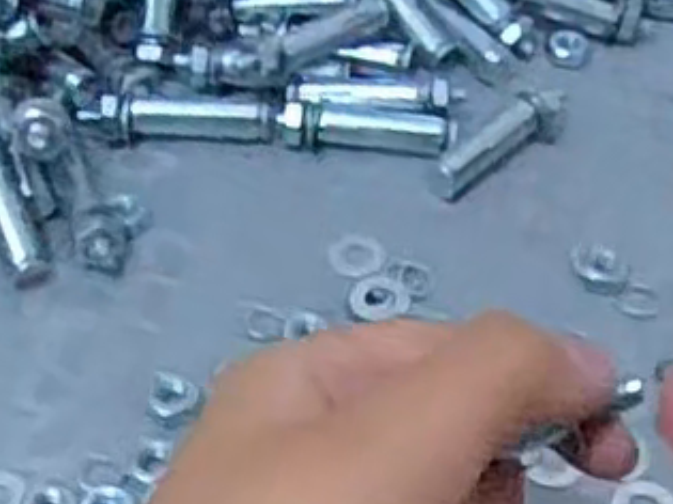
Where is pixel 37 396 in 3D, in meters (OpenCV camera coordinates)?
(-0.075, 0.036, 0.337)

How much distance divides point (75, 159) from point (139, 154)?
2.0cm

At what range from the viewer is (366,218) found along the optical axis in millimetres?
383

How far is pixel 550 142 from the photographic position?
41.0cm

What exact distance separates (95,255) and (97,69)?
0.262 ft

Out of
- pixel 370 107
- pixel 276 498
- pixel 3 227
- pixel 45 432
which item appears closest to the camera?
pixel 276 498

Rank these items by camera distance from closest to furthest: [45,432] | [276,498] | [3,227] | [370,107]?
[276,498], [45,432], [3,227], [370,107]

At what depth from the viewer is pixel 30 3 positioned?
40.8 centimetres

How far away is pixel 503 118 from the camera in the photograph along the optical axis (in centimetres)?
40.8

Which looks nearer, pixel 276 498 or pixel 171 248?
pixel 276 498

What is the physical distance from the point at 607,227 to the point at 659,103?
2.42 inches

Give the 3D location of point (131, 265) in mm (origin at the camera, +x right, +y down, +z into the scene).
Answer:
(-57, 4, 369)

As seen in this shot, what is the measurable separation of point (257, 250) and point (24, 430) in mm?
84

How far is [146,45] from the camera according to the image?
423mm

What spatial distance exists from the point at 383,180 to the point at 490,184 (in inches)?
1.26

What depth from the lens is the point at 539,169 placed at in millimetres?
401

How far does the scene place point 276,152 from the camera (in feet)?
1.32

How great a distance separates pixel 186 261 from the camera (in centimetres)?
37.1

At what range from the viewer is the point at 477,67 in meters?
0.43

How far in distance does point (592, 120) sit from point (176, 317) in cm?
15.0

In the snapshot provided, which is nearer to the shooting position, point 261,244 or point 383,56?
point 261,244

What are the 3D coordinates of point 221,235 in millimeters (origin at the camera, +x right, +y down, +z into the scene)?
(-33, -5, 379)

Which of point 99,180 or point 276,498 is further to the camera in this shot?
point 99,180
